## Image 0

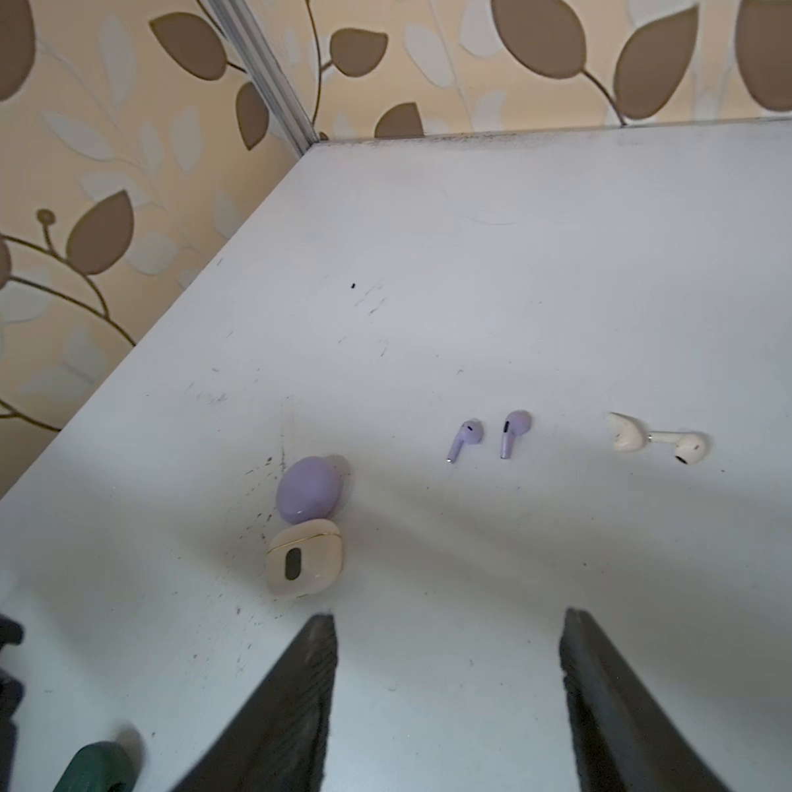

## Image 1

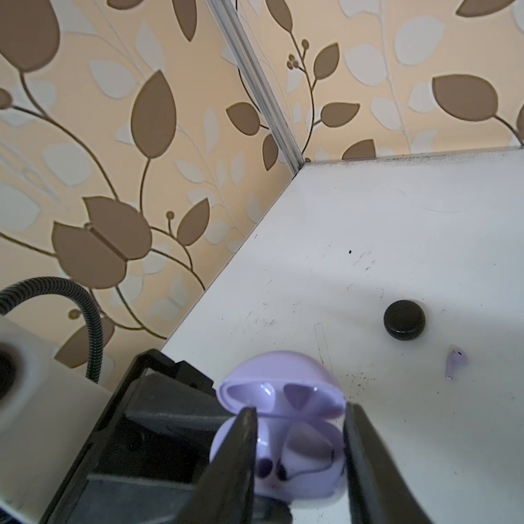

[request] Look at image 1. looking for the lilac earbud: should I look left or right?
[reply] Right
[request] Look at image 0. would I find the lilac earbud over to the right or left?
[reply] Right
